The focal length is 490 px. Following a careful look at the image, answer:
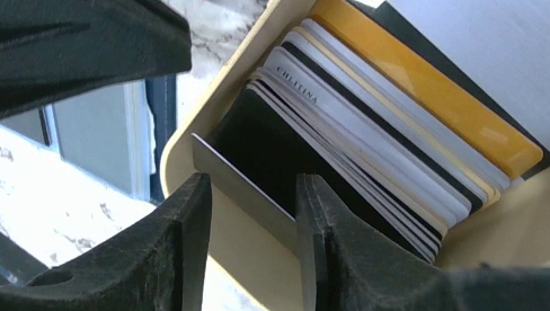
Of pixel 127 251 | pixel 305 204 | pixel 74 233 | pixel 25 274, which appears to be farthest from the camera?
pixel 25 274

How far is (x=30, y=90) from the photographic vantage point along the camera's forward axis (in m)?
0.153

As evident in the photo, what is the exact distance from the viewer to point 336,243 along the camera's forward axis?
0.091 meters

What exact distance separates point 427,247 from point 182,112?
0.126 m

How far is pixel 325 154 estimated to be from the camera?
159mm

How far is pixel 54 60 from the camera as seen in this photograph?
5.87 inches

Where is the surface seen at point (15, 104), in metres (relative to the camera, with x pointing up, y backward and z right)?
(0.016, -0.152, -0.081)

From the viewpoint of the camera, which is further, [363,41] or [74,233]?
[74,233]

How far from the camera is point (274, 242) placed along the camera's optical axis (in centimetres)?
19.7

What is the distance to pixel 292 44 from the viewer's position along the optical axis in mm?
155

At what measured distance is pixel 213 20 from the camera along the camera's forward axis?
0.630ft

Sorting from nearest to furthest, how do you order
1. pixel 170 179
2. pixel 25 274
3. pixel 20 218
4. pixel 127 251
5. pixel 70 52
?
pixel 127 251
pixel 70 52
pixel 170 179
pixel 20 218
pixel 25 274

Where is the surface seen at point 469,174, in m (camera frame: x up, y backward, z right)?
(-0.006, -0.156, 0.062)

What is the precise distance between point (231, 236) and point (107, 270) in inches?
4.48

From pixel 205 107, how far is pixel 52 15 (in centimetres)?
5.3

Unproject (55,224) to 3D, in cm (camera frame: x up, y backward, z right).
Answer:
(-5.0, -36.1, -16.0)

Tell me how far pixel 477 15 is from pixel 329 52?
45mm

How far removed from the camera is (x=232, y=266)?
188mm

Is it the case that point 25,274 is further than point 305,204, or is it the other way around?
point 25,274

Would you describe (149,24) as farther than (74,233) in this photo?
No

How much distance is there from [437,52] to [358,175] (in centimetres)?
4.7

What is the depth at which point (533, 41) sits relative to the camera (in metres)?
0.139
